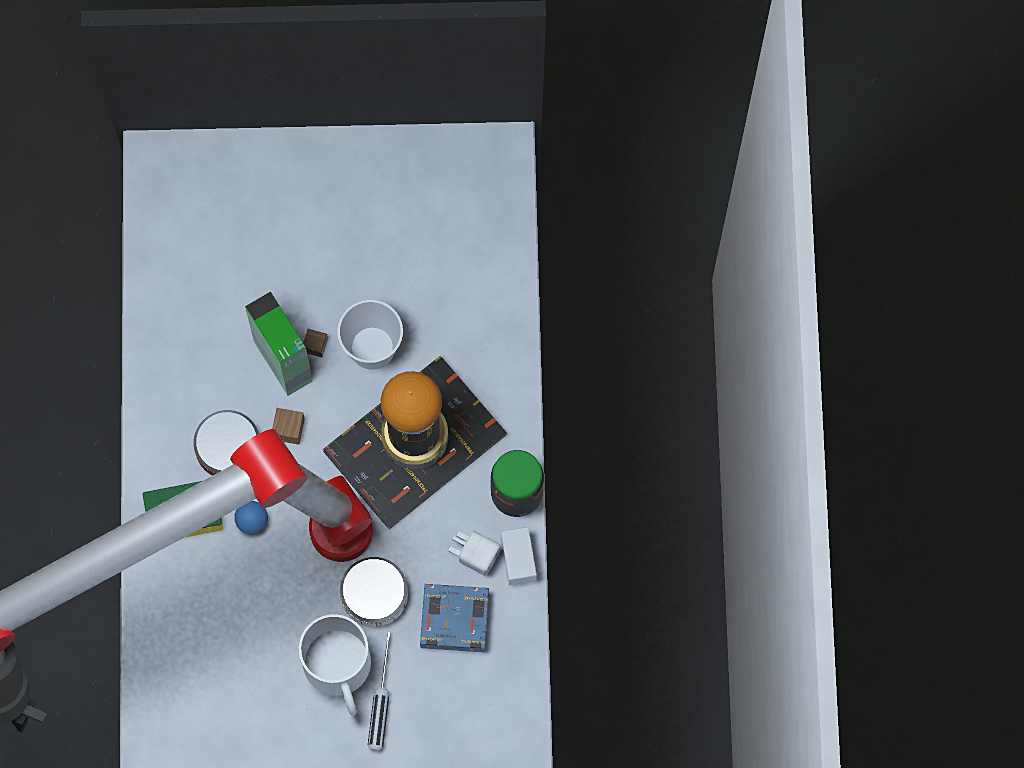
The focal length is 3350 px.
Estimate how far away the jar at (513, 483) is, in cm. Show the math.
Real span ≈ 6.5 cm
Edge pixels: (491, 483), (543, 483)
Span in the image = 543 − 491 = 52 px
Depth = focal length × real span ÷ span in the image = 3350 × 6.5 ÷ 52 = 418.8 cm
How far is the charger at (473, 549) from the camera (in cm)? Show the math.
Real span ≈ 6.2 cm
Edge pixels: (452, 538), (494, 561)
Span in the image = √((494 − 452)² + (561 − 538)²) = 48 px
Depth = focal length × real span ÷ span in the image = 3350 × 6.2 ÷ 48 = 432.7 cm
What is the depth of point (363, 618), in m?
4.217
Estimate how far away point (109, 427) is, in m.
5.149
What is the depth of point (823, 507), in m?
3.764
